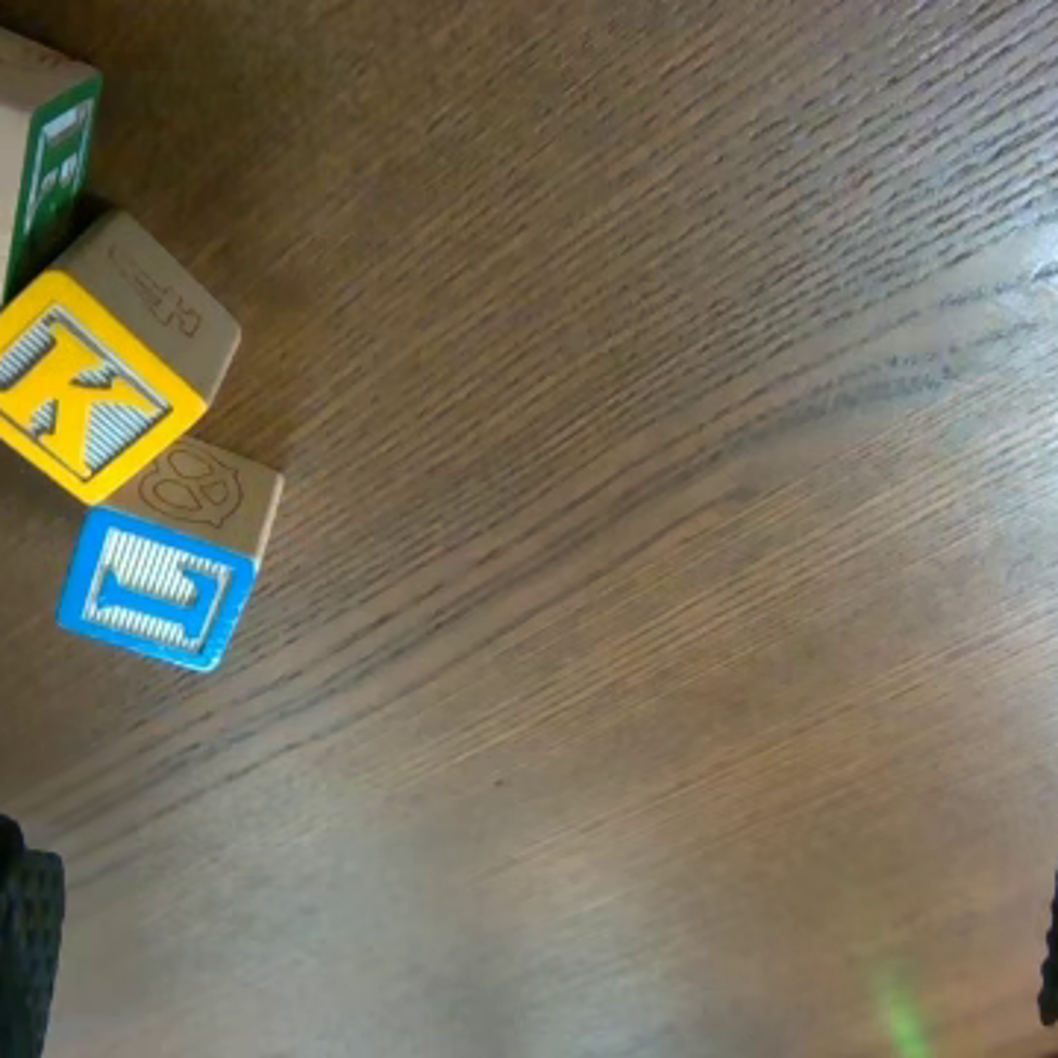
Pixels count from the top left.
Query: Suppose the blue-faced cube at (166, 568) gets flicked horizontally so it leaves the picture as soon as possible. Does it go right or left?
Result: left
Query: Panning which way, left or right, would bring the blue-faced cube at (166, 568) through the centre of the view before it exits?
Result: left
